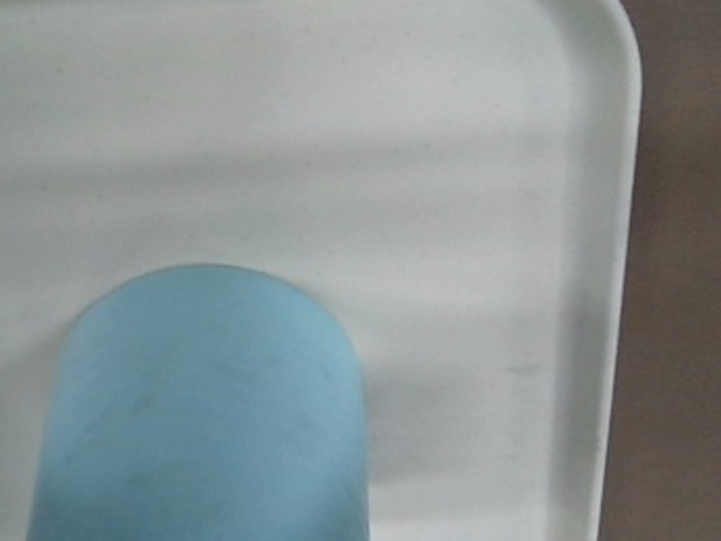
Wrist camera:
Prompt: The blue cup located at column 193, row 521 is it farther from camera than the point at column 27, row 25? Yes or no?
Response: No.

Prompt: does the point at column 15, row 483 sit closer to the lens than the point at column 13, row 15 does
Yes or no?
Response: No.

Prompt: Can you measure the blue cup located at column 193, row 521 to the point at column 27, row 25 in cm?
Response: ~10.0cm.

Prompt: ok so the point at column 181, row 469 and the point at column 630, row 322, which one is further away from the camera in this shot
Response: The point at column 630, row 322.

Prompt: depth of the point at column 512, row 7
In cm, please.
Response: ~16.4cm.

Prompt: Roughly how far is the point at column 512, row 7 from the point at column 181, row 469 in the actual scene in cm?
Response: ~11.0cm.

